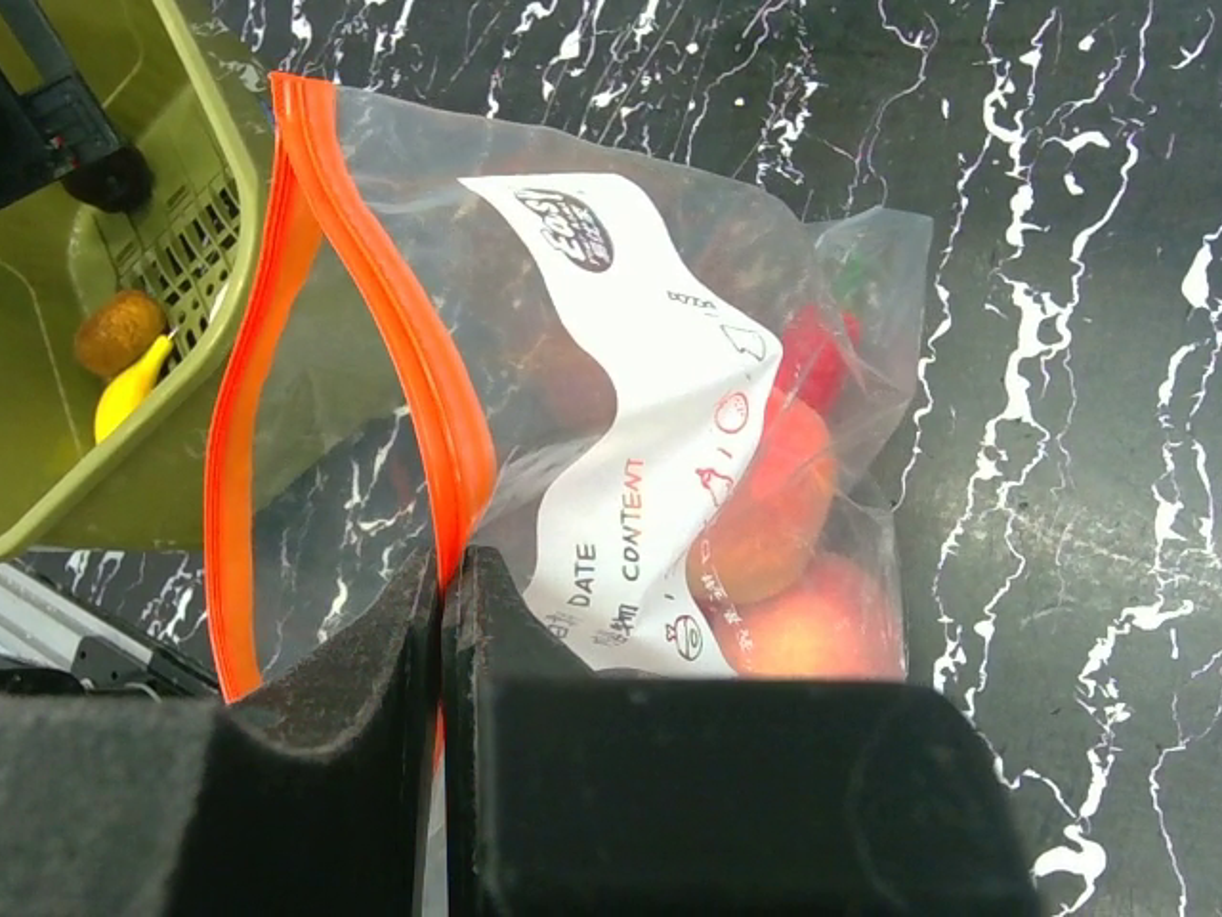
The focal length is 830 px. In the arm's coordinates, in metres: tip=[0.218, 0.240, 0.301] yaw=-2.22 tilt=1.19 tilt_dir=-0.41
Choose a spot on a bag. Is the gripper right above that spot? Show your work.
Bag: at (573, 363)
Going straight down, the gripper lands at: (777, 629)
Gap right in the image ≈ 0.022 m, ignoring height (the point only appears left of the landing spot because of the viewpoint)
Gap up in the image ≈ 0.038 m
Image right, in the arm's axes = (cos(yaw), sin(yaw)) = (cos(-2.22), sin(-2.22)) = (-0.605, -0.797)
Image up, in the arm's axes = (-sin(yaw), cos(yaw)) = (0.797, -0.605)
Move = gap right * image right + gap up * image up = 0.022 * (-0.605, -0.797) + 0.038 * (0.797, -0.605) = (0.017, -0.041) m
New position = tip + move = (0.218, 0.240) + (0.017, -0.041) = (0.235, 0.199) m
Length of the move = sqrt(0.017^2 + (-0.041)^2) = 0.044 m
Lined up (within 0.02 m)? 0.044 >= 0.02, so no
